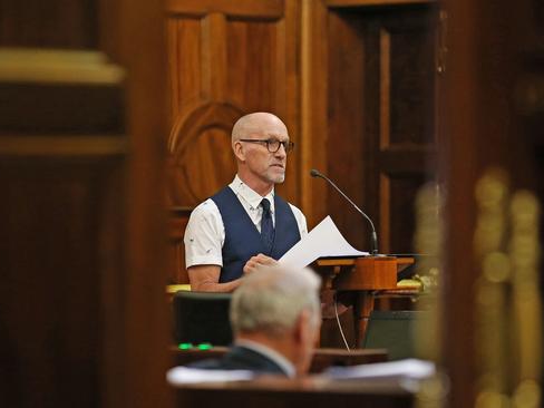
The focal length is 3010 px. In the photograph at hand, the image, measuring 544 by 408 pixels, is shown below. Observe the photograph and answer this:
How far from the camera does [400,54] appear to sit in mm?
14355

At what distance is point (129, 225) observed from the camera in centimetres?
419

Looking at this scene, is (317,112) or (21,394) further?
(317,112)

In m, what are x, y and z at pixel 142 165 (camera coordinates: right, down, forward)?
(-0.18, -0.05, 4.19)

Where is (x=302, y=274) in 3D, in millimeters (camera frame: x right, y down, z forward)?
(58, 133, 5667)

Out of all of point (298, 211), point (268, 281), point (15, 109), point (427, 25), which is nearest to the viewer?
point (15, 109)

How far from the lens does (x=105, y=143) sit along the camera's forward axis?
13.7ft

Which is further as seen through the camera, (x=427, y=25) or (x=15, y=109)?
(x=427, y=25)

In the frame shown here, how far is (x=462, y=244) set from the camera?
14.0ft

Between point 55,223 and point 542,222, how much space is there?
72cm

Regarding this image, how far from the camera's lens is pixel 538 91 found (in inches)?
172

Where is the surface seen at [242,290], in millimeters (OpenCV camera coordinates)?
(-56, 164, 5720)

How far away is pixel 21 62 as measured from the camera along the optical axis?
13.5 feet

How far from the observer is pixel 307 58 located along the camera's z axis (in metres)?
14.2

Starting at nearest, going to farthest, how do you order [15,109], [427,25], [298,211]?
[15,109] → [298,211] → [427,25]

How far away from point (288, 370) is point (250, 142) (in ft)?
17.8

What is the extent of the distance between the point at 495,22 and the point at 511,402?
21.5 inches

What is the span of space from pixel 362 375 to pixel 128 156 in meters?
0.62

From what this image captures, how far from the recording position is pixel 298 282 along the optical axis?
5.64m

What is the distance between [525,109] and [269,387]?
57 centimetres

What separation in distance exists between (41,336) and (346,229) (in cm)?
1031

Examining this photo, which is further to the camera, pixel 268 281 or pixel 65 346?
pixel 268 281

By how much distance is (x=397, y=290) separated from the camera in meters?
10.9
